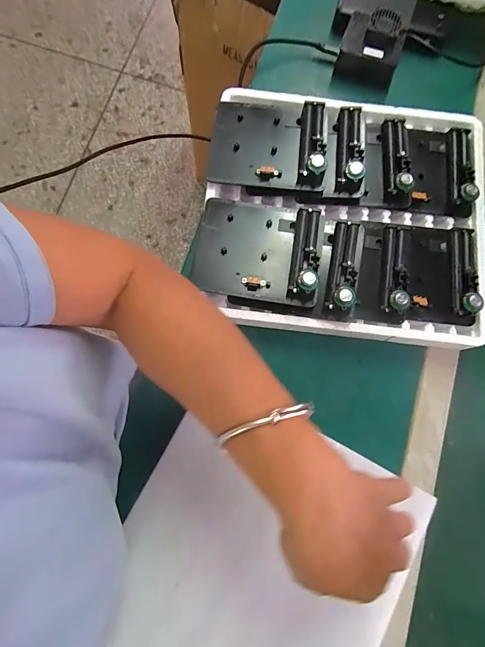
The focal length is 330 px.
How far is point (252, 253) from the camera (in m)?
0.333
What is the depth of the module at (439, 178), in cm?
39.1
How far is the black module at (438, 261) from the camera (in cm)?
36.1
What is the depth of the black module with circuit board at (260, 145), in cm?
37.5
